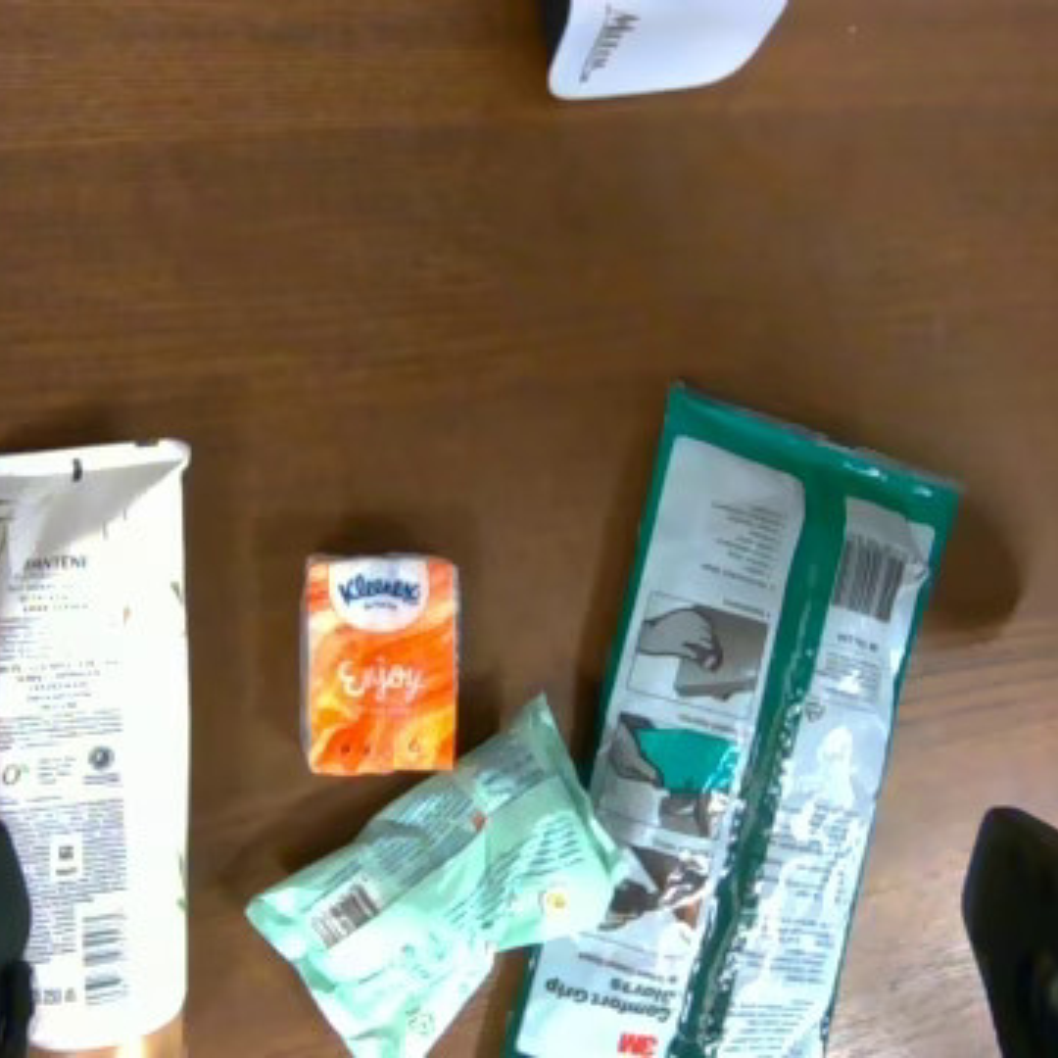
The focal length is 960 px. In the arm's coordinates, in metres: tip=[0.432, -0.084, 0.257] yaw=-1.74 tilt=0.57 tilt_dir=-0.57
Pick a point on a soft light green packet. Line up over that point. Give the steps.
Soft light green packet: pixel (483, 865)
Going straight down, the gripper lands at: (325, 673)
Offset right in the image ~ 0.055 m
Offset up in the image ~ -0.066 m
Image right, in the arm's axes = (cos(yaw), sin(yaw)) = (cos(-1.74), sin(-1.74)) = (-0.168, -0.986)
Image up, in the arm's axes = (-sin(yaw), cos(yaw)) = (0.986, -0.168)
Move = offset right * image right + offset up * image up = 0.055 * (-0.168, -0.986) + (-0.066) * (0.986, -0.168) = (-0.074, -0.043) m
Target = tip + move = (0.432, -0.084) + (-0.074, -0.043) = (0.358, -0.127) m
Length of the move = sqrt((-0.074)**2 + (-0.043)**2) = 0.086 m
Lined up before the move (within 0.02 m)? 0.086 >= 0.02, so no
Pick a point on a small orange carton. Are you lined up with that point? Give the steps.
Small orange carton: pixel (377, 601)
Going straight down, the gripper lands at: (325, 673)
Offset right in the image ~ 0.018 m
Offset up in the image ~ 0.025 m
Image right, in the arm's axes = (cos(yaw), sin(yaw)) = (cos(-1.74), sin(-1.74)) = (-0.168, -0.986)
Image up, in the arm's axes = (-sin(yaw), cos(yaw)) = (0.986, -0.168)
Move = offset right * image right + offset up * image up = 0.018 * (-0.168, -0.986) + 0.025 * (0.986, -0.168) = (0.022, -0.022) m
Target = tip + move = (0.432, -0.084) + (0.022, -0.022) = (0.454, -0.106) m
Length of the move = sqrt(0.022**2 + (-0.022)**2) = 0.031 m
Lined up (within 0.02 m)? 0.031 >= 0.02, so no
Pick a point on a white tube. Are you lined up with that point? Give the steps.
White tube: pixel (83, 504)
Going straight down, the gripper lands at: (325, 673)
Offset right in the image ~ -0.080 m
Offset up in the image ~ 0.056 m
Image right, in the arm's axes = (cos(yaw), sin(yaw)) = (cos(-1.74), sin(-1.74)) = (-0.168, -0.986)
Image up, in the arm's axes = (-sin(yaw), cos(yaw)) = (0.986, -0.168)
Move = offset right * image right + offset up * image up = -0.080 * (-0.168, -0.986) + 0.056 * (0.986, -0.168) = (0.069, 0.069) m
Target = tip + move = (0.432, -0.084) + (0.069, 0.069) = (0.501, -0.015) m
Length of the move = sqrt(0.069**2 + 0.069**2) = 0.098 m
Lined up (within 0.02 m)? 0.098 >= 0.02, so no
